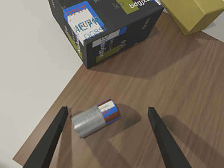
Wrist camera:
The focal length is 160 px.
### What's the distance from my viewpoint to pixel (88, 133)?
roughly 17.1 centimeters

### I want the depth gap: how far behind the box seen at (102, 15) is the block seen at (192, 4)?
roughly 5.0 centimeters

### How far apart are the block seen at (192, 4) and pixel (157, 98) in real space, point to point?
roughly 14.4 centimeters

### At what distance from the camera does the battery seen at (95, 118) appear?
roughly 16.8 centimeters

